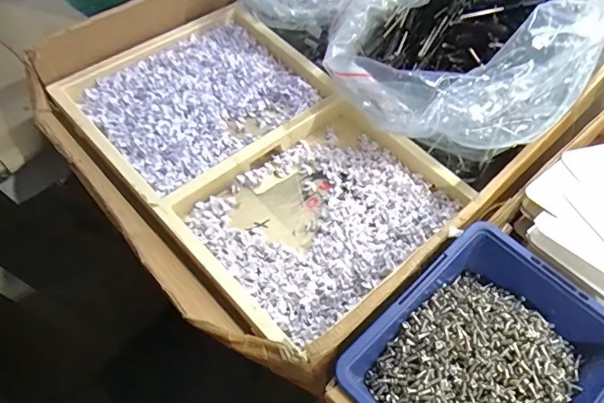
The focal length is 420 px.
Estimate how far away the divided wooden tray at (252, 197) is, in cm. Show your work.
Edges: (47, 85), (327, 363)
True size ≈ 32.6 cm
Apparent size = √((327 − 47)² + (363 − 85)²) = 395 px
Depth = focal length × true size / apparent size = 420 × 32.6 / 395 = 34.7 cm
